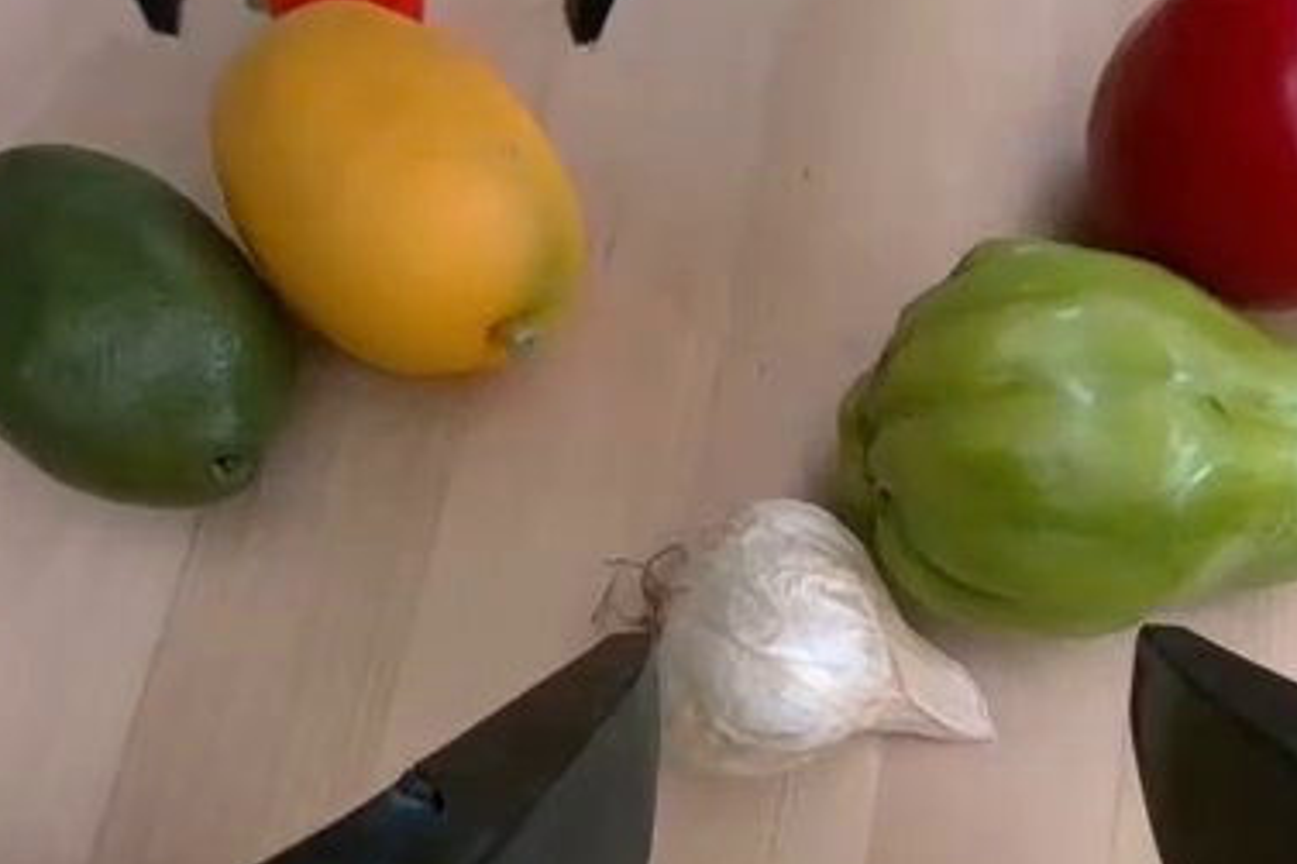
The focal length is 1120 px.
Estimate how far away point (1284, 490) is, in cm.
19.0
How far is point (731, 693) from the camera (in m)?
0.179
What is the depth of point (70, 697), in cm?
21.0
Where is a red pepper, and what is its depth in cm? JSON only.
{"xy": [1281, 115], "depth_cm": 19.4}
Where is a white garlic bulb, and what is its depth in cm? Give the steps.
Location: (782, 631)
Opposite edges: (791, 499), (830, 747)
Size in pixels = sqrt((830 - 791)^2 + (747 - 499)^2) = 251 px
Physical size ≈ 4.3 cm
Distance from the camera = focal length * physical size / size in pixels = 1120 * 4.3 / 251 = 19.2 cm
